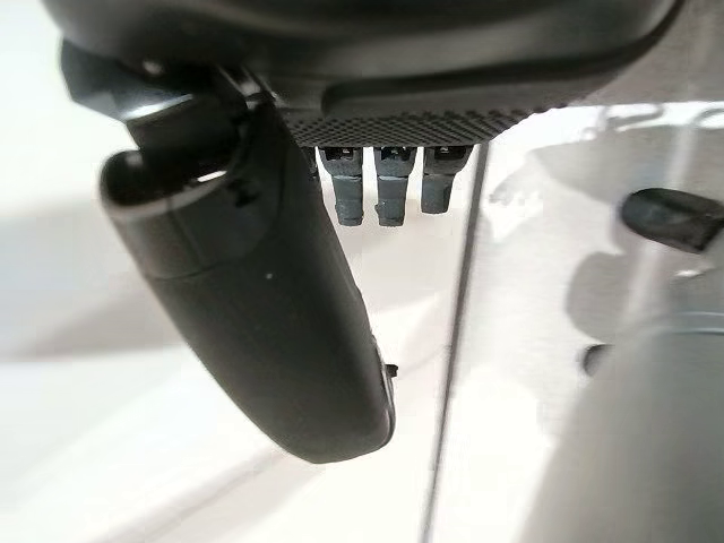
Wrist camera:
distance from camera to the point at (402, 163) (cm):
14.3
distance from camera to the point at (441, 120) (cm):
6.8
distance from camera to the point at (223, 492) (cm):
33.5
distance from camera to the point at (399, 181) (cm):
15.4
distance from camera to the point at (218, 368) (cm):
6.4
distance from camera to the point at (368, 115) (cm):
6.4
